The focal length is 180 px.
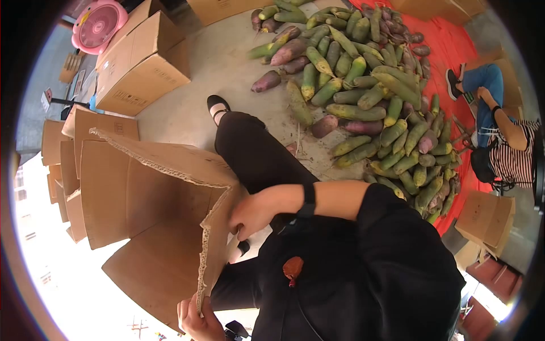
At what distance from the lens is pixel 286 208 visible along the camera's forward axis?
27.6cm

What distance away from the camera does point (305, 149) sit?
2.411 ft

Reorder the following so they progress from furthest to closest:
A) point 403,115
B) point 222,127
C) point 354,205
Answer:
1. point 403,115
2. point 222,127
3. point 354,205

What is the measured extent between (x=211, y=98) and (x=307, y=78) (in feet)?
1.44

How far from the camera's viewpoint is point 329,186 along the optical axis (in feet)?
0.90

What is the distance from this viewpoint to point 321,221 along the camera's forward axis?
0.29 metres

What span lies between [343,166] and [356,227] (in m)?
0.49

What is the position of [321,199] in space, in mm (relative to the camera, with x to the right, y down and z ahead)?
(65, 47, 272)

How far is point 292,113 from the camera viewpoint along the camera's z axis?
722mm

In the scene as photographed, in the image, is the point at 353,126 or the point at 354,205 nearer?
the point at 354,205

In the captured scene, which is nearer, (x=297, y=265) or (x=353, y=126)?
(x=297, y=265)

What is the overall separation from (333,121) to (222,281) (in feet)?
2.25

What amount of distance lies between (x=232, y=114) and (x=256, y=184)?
16.8cm

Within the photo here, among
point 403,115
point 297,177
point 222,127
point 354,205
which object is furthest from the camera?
point 403,115

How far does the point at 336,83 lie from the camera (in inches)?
24.97

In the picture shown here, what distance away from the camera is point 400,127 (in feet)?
1.91

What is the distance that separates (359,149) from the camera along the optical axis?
67.8 centimetres

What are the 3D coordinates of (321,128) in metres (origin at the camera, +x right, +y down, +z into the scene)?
(0.164, -0.170, 0.683)

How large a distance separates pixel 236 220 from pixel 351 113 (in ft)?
1.91

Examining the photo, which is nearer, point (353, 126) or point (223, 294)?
point (223, 294)

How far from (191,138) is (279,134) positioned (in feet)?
1.39

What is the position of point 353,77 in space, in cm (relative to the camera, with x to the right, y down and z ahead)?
(29.8, -38.3, 60.0)

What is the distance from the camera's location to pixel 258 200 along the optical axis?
0.28m
